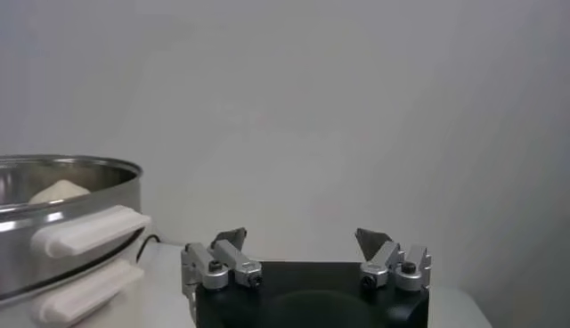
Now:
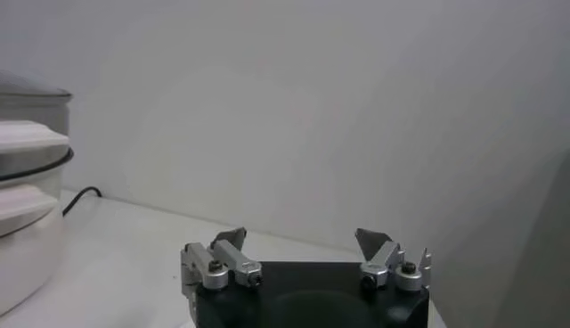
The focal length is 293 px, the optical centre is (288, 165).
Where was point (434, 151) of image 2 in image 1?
[479, 176]
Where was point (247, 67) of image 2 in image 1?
[284, 112]
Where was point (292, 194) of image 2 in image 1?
[339, 229]
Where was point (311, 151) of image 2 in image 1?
[353, 187]
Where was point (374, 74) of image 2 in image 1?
[409, 107]
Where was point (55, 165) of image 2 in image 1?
[136, 237]
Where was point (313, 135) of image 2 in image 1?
[355, 171]
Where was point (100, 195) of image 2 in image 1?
[159, 241]
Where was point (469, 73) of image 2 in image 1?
[509, 96]
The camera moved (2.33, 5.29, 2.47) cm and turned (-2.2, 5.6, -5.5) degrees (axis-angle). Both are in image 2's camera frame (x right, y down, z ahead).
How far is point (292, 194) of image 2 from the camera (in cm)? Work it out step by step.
Same point in image 1: (339, 229)
Lens distortion: small
Corrected for the turn = (339, 229) rotated by (2.2, -5.6, 5.5) degrees = (304, 220)
Parallax in y = 220 - 194 = 26 px
Pixels from centre = 220 - 165 = 55 px
Depth = (focal length × move down - pixels from centre × move ahead) / parallax = (293 × 5.29 - 55 × 2.47) / 26 = (1549.97 - 135.85) / 26 = 1414.12 / 26 = 54.4 cm
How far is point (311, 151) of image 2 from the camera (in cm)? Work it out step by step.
Same point in image 1: (353, 187)
Lens distortion: small
Corrected for the turn = (353, 187) rotated by (2.2, -5.6, 5.5) degrees = (322, 180)
Parallax in y = 180 - 151 = 29 px
Pixels from centre = 180 - 165 = 15 px
Depth = (focal length × move down - pixels from centre × move ahead) / parallax = (293 × 5.29 - 15 × 2.47) / 29 = (1549.97 - 37.05) / 29 = 1512.92 / 29 = 52.2 cm
